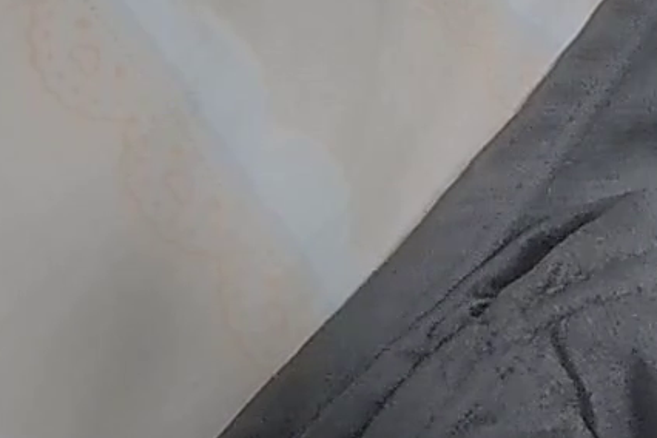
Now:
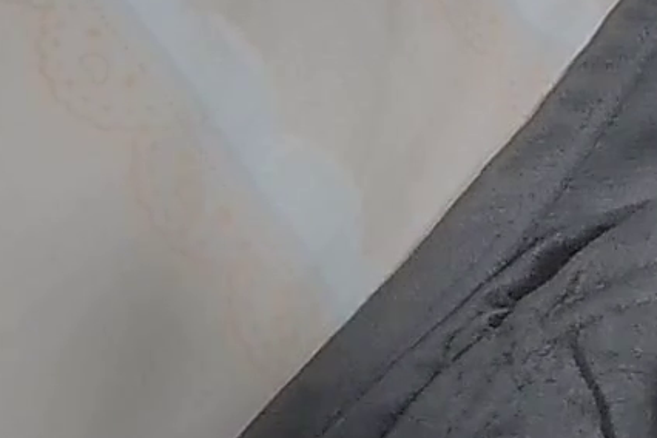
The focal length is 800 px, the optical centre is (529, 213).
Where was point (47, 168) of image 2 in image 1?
[37, 159]
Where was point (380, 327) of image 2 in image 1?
[367, 317]
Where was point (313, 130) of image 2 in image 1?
[302, 121]
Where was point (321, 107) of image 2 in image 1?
[309, 98]
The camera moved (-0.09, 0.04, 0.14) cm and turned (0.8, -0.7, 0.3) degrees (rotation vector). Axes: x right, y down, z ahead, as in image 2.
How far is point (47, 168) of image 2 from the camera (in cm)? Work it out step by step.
Match in image 1: (37, 159)
Lens distortion: too large to triangulate
Depth by eye ≈ 12.3 cm
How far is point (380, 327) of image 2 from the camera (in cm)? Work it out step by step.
Match in image 1: (367, 317)
Lens distortion: small
With the camera's turn undone = (367, 317) rotated by (-0.8, 0.7, -0.3) degrees = (377, 329)
Parallax in x = 377 - 380 = -3 px, too small to triangulate
Depth by eye ≈ 14.8 cm
